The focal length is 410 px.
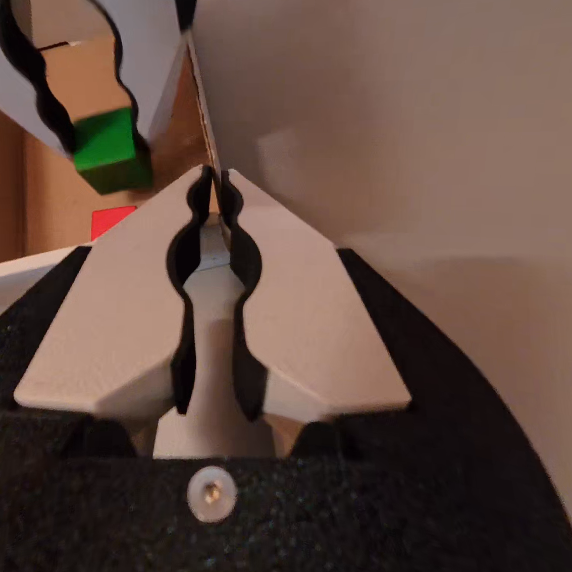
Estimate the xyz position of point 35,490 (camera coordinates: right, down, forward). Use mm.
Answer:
(-31, 25, 50)

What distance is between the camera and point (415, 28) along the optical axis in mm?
195

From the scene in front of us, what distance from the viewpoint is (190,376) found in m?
0.082

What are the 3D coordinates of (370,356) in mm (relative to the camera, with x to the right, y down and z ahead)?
(14, 12, 79)

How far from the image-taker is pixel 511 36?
19.2 cm

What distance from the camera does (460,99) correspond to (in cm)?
18.8

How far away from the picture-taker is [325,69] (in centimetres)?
19.3

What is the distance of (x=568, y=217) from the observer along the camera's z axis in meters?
0.177

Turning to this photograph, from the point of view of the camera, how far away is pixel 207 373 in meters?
0.170

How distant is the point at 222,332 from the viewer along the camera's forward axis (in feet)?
0.567

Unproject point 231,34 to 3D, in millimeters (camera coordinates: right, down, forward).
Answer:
(-30, -137, 200)

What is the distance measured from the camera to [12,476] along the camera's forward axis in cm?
5.4
